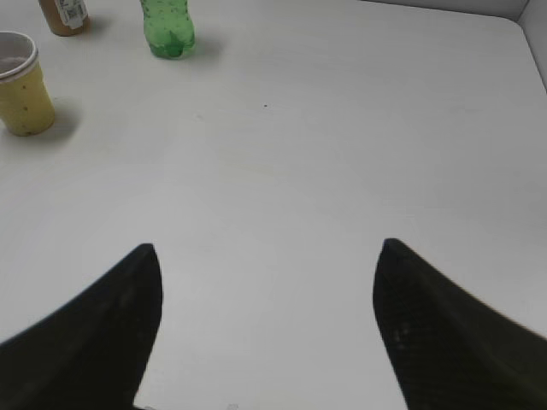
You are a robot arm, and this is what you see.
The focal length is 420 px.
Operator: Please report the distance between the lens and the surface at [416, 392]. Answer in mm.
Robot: Depth: 96 mm.
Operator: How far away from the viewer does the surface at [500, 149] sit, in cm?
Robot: About 45.3 cm.
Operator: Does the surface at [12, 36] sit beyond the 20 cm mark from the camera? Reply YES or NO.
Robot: YES
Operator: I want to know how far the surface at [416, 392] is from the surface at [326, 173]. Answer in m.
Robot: I'd say 0.333 m.
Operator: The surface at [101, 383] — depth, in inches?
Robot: It's roughly 3.1 in from the lens.
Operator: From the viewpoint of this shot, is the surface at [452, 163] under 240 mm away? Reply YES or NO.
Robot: NO
